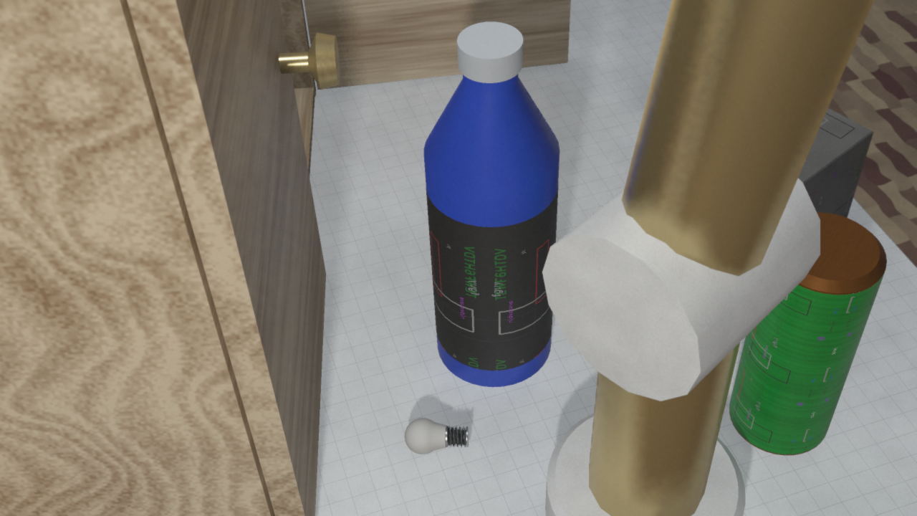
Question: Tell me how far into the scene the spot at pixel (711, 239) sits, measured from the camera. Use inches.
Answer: 14.3 in

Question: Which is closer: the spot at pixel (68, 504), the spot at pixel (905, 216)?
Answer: the spot at pixel (68, 504)

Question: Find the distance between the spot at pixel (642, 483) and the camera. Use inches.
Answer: 18.8 in

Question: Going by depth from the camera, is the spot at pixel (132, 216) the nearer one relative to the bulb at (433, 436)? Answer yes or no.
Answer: yes

